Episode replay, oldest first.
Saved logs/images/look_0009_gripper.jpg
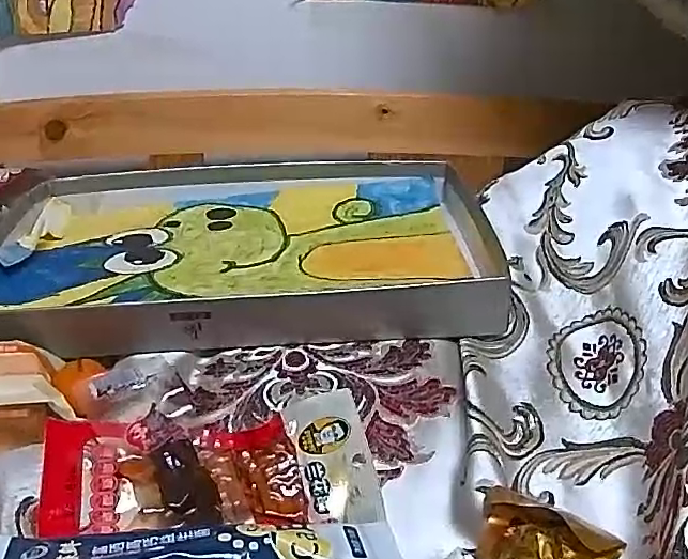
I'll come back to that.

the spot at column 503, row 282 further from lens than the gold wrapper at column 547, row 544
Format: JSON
{"value": true}
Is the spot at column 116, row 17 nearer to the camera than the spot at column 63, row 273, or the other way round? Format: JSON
{"value": "spot at column 63, row 273"}
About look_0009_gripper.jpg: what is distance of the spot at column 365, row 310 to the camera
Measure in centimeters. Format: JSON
{"value_cm": 44.3}
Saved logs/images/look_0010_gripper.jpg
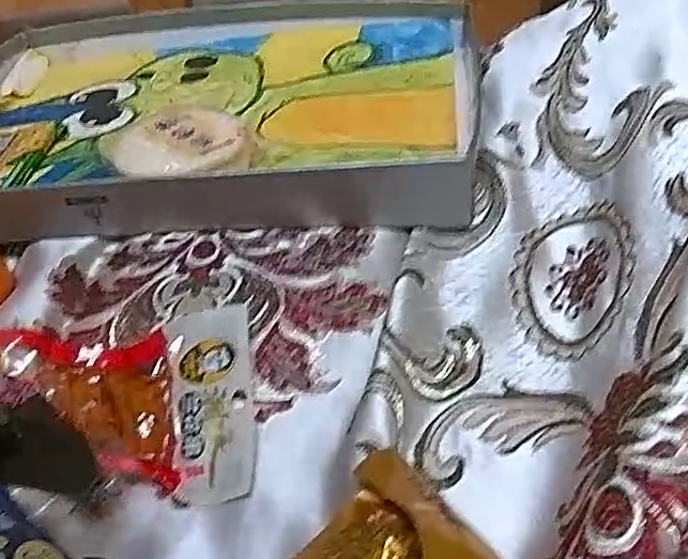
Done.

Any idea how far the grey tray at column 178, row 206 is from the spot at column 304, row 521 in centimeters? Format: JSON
{"value_cm": 16.9}
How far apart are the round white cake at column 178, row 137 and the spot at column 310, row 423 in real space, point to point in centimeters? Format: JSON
{"value_cm": 18.9}
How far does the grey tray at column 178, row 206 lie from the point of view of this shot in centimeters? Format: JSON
{"value_cm": 36.8}
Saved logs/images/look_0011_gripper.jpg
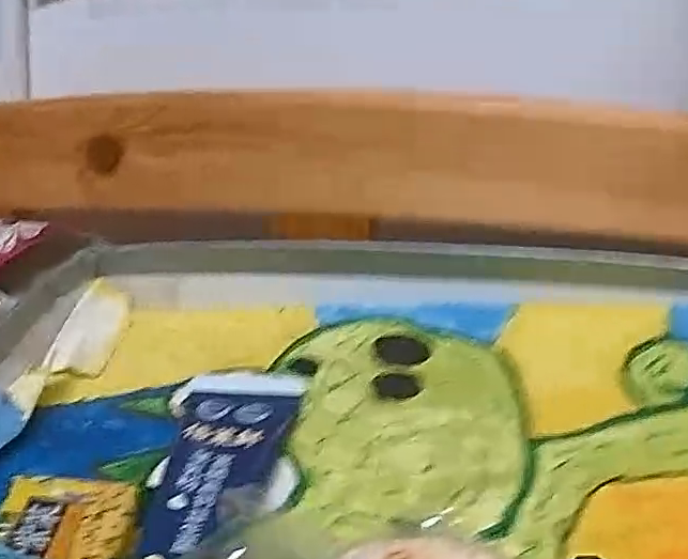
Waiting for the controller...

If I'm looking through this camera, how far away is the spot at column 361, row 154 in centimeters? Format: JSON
{"value_cm": 34.5}
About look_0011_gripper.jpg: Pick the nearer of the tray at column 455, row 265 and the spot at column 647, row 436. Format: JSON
{"value": "spot at column 647, row 436"}
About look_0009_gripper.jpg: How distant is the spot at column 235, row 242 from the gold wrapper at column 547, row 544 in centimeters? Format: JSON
{"value_cm": 36.4}
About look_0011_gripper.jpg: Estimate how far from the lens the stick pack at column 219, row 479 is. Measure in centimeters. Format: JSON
{"value_cm": 25.5}
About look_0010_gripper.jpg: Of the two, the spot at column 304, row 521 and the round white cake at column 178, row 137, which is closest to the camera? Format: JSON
{"value": "spot at column 304, row 521"}
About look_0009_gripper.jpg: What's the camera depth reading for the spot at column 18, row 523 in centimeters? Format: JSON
{"value_cm": 33.7}
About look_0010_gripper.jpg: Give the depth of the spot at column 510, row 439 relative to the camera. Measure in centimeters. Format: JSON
{"value_cm": 27.5}
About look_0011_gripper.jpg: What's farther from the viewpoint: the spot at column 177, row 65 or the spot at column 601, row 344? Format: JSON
{"value": "spot at column 177, row 65"}
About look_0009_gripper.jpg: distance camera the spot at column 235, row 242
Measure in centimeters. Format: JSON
{"value_cm": 59.5}
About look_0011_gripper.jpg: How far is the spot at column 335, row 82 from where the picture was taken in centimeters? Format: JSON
{"value_cm": 40.4}
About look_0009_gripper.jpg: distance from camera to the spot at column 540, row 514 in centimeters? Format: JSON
{"value_cm": 30.8}
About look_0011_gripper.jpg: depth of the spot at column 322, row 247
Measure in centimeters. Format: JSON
{"value_cm": 35.3}
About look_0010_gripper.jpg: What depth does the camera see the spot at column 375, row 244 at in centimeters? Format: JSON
{"value_cm": 36.2}
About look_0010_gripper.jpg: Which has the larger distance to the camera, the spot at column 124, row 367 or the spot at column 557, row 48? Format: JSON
{"value": "spot at column 557, row 48"}
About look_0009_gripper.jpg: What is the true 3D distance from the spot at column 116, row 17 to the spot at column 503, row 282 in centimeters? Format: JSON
{"value_cm": 47.1}
